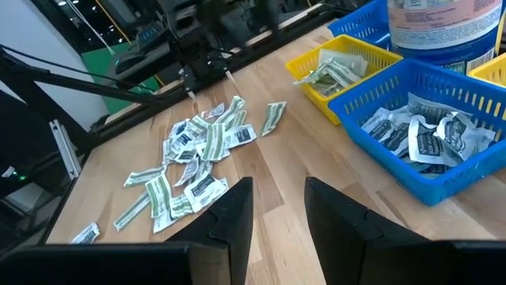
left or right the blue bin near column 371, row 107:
right
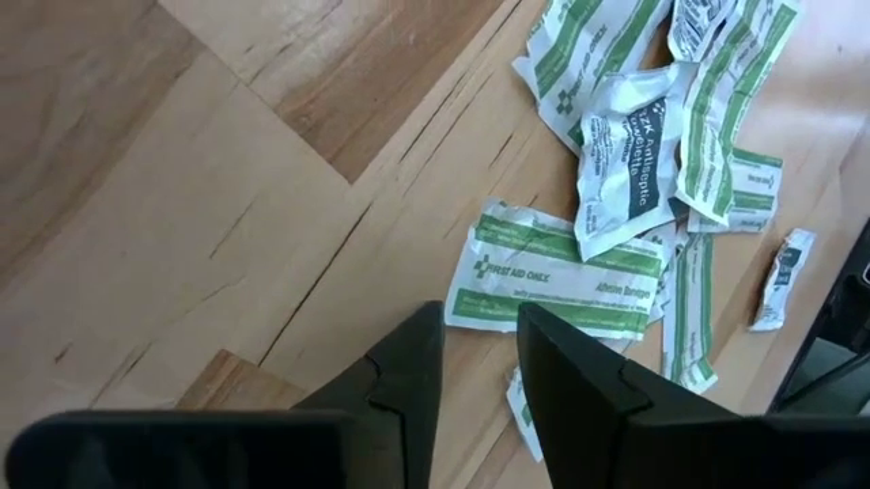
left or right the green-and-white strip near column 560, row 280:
right
